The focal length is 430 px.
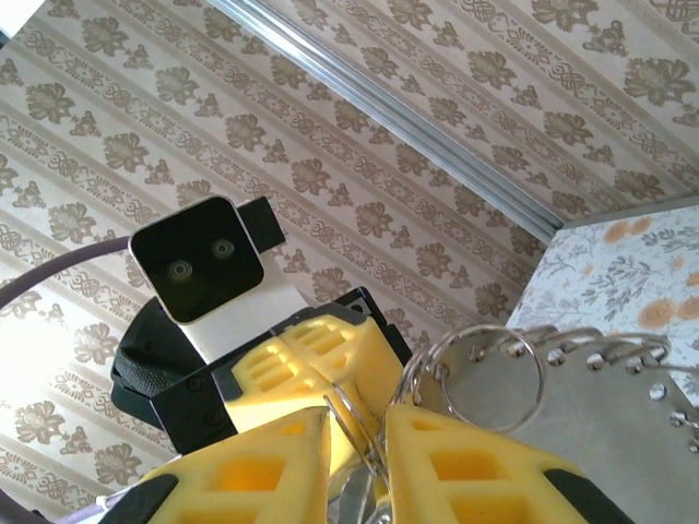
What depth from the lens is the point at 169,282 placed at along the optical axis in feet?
0.533

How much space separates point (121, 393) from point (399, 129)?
2.163 ft

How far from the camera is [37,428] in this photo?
0.651 meters

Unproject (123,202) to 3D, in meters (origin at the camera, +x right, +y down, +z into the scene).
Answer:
(-0.373, -0.097, 0.691)

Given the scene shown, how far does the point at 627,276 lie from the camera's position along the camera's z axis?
0.552 m

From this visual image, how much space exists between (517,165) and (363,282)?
0.337 metres

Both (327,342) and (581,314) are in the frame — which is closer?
(327,342)

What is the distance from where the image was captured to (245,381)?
12.9 cm

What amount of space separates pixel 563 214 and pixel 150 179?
28.92 inches

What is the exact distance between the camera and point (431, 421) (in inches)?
3.15

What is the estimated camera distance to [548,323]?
640 mm

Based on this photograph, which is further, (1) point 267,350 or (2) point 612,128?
(2) point 612,128

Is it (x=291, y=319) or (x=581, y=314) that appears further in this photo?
(x=581, y=314)

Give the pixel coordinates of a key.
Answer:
(354, 502)

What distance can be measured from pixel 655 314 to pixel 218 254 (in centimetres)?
50.7

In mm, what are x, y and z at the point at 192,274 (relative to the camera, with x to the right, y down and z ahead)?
(-62, 5, 166)

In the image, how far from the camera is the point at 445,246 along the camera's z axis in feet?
2.613

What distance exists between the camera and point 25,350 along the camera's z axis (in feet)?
2.139

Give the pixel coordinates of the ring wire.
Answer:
[484, 330]
